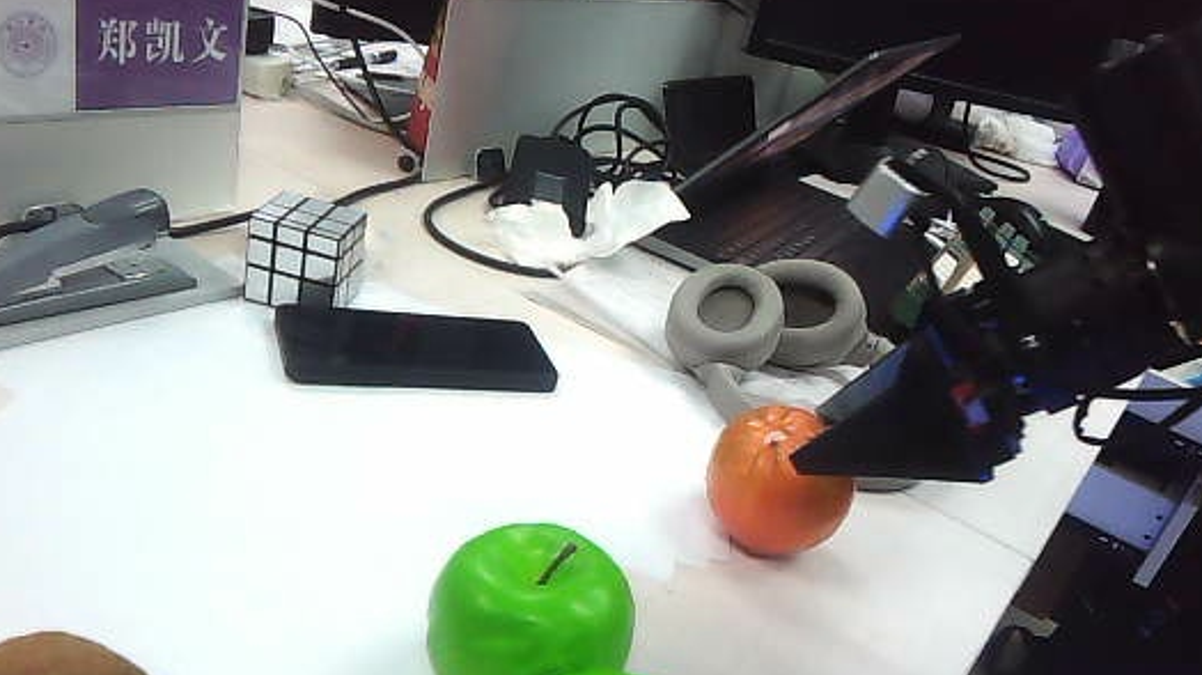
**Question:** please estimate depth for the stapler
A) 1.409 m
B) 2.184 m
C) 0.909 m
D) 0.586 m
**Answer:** D

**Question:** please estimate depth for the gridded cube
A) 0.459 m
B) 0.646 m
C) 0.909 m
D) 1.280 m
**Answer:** B

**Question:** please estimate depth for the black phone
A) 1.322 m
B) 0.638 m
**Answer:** B

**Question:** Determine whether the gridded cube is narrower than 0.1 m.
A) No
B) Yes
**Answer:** B

